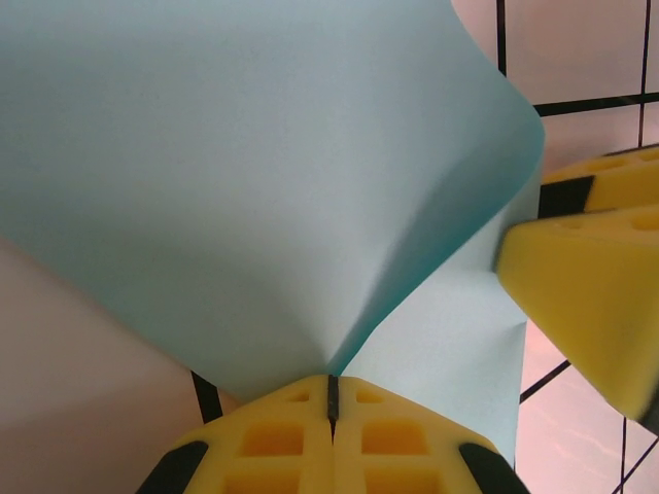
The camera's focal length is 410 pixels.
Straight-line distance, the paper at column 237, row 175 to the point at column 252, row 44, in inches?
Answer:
about 1.0 inches
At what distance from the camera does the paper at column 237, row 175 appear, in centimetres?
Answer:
about 7.7 centimetres
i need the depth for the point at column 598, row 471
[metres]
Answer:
about 0.201 metres
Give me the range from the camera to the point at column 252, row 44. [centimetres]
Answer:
about 7.5 centimetres
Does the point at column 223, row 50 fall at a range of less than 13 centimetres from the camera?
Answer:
yep
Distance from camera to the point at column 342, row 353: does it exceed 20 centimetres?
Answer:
nope
